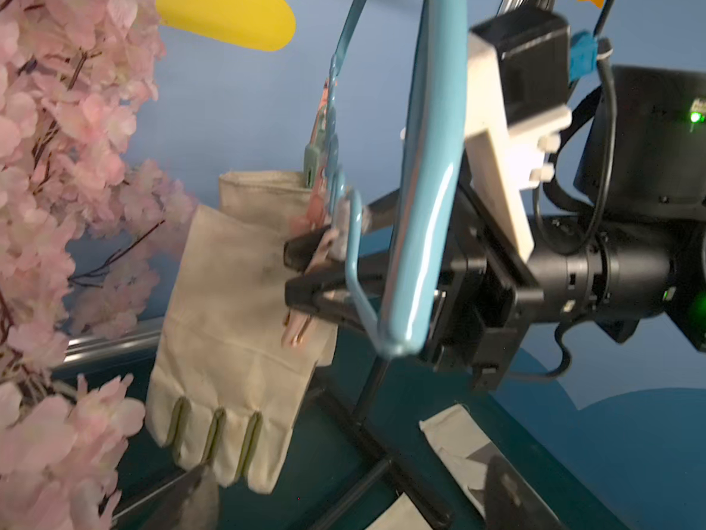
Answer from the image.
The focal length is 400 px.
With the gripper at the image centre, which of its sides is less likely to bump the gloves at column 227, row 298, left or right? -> Right.
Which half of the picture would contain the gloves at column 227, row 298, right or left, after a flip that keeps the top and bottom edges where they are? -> Right.
